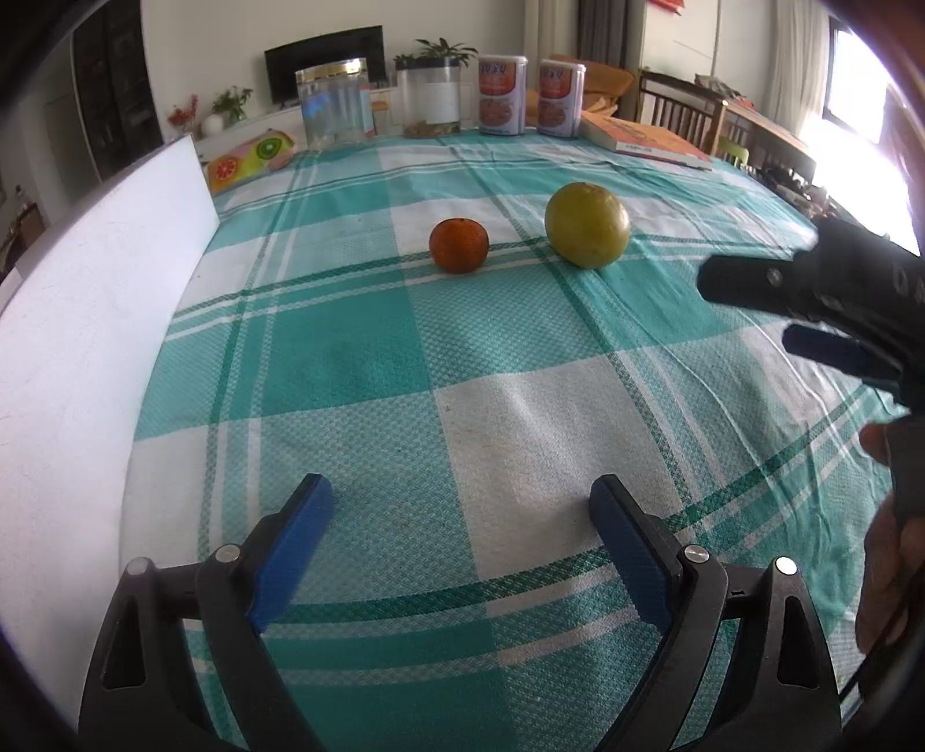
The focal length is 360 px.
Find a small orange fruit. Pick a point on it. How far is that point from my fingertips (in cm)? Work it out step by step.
Where the fingertips would meet: pixel (457, 476), depth ≈ 13.1 cm
Small orange fruit: pixel (459, 245), depth ≈ 17.2 cm
Ahead = object depth − fingertip depth = 17.2 − 13.1 = 4.1 cm
Right of the fingertips ≈ 0.1 cm
Down from the fingertips ≈ -10.4 cm
Straight-line distance = √(ahead² + right² + down²) = √(4.1² + 0.1² + (-10.4)²) = 11.2 cm
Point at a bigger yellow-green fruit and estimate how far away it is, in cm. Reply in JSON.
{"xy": [587, 225], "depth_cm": 16.1}
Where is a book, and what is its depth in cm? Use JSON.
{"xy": [648, 142], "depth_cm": 36.5}
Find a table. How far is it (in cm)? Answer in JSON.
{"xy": [347, 347], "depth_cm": 15.4}
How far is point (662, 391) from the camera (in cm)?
13.6
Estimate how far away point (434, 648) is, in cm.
8.3
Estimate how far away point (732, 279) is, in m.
0.09
